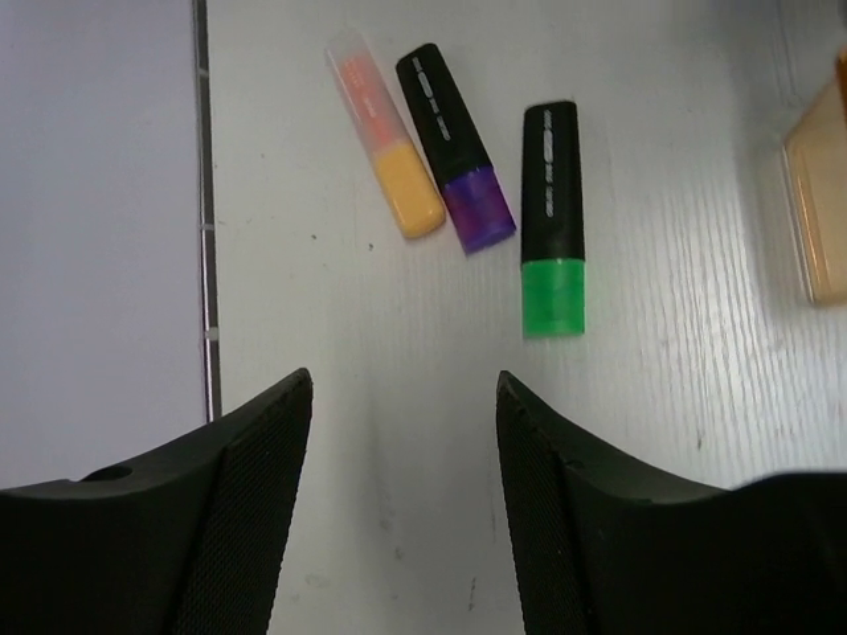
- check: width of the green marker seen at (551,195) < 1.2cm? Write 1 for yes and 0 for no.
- 0
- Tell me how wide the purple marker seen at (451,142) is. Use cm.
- 2.5cm
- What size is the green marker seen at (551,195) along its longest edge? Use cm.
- 10.3cm
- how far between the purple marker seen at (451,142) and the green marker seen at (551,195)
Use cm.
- 5.4cm
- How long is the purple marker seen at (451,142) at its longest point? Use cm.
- 10.4cm
